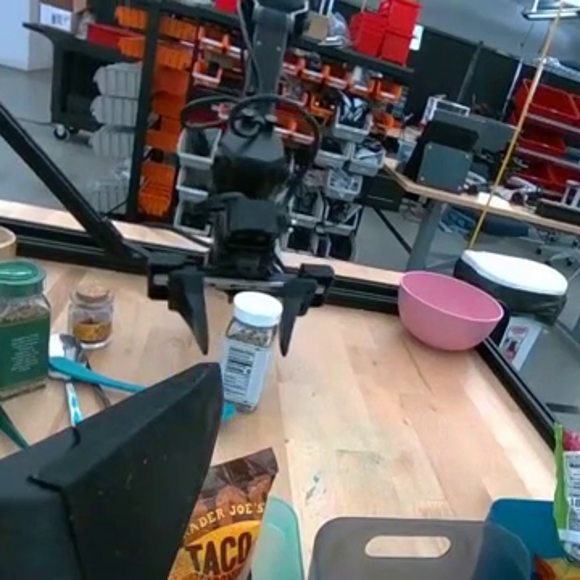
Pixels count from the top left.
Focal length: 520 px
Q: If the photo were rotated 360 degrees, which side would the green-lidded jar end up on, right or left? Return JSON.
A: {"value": "left"}
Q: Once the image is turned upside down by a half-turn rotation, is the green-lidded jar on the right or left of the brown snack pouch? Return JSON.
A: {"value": "right"}
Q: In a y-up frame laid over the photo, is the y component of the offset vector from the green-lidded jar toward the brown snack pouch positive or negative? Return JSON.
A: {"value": "negative"}
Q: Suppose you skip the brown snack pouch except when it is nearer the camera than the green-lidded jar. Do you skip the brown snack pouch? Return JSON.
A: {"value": "no"}
